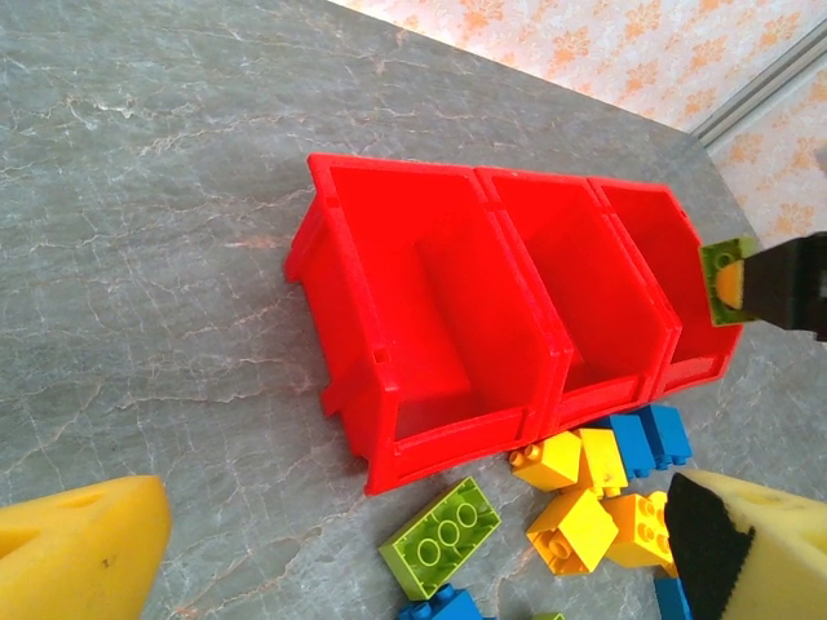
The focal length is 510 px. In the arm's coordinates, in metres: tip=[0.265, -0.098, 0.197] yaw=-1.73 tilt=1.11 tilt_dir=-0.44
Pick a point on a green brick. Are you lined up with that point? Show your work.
Green brick: pixel (434, 543)
Where the gripper would land if it went straight down: (219, 584)
Gap right in the image ≈ 0.101 m
Gap up in the image ≈ 0.022 m
Image right, in the arm's axes = (cos(yaw), sin(yaw)) = (cos(-1.73), sin(-1.73)) = (-0.159, -0.987)
Image up, in the arm's axes = (-sin(yaw), cos(yaw)) = (0.987, -0.159)
Move = gap right × image right + gap up × image up = 0.101 × (-0.159, -0.987) + 0.022 × (0.987, -0.159) = (0.006, -0.103) m
New position = tip + move = (0.265, -0.098) + (0.006, -0.103) = (0.271, -0.201) m
Length of the move = √(0.006² + (-0.103)²) = 0.103 m
Lined up (within 0.02 m)? 0.103 ≥ 0.02, so no
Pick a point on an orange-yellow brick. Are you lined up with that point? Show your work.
Orange-yellow brick: pixel (573, 535)
Where the gripper would land if it went straight down: (219, 584)
Gap right in the image ≈ 0.188 m
Gap up in the image ≈ 0.031 m
Image right, in the arm's axes = (cos(yaw), sin(yaw)) = (cos(-1.73), sin(-1.73)) = (-0.159, -0.987)
Image up, in the arm's axes = (-sin(yaw), cos(yaw)) = (0.987, -0.159)
Move = gap right × image right + gap up × image up = 0.188 × (-0.159, -0.987) + 0.031 × (0.987, -0.159) = (0.001, -0.190) m
New position = tip + move = (0.265, -0.098) + (0.001, -0.190) = (0.266, -0.288) m
Length of the move = √(0.001² + (-0.190)²) = 0.190 m
Lined up (within 0.02 m)? 0.190 ≥ 0.02, so no
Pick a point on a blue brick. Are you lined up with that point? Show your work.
Blue brick: pixel (627, 426)
Where the gripper would land if it went straight down: (219, 584)
Gap right in the image ≈ 0.255 m
Gap up in the image ≈ 0.109 m
Image right, in the arm's axes = (cos(yaw), sin(yaw)) = (cos(-1.73), sin(-1.73)) = (-0.159, -0.987)
Image up, in the arm's axes = (-sin(yaw), cos(yaw)) = (0.987, -0.159)
Move = gap right × image right + gap up × image up = 0.255 × (-0.159, -0.987) + 0.109 × (0.987, -0.159) = (0.067, -0.269) m
New position = tip + move = (0.265, -0.098) + (0.067, -0.269) = (0.332, -0.367) m
Length of the move = √(0.067² + (-0.269)²) = 0.277 m
Lined up (within 0.02 m)? 0.277 ≥ 0.02, so no
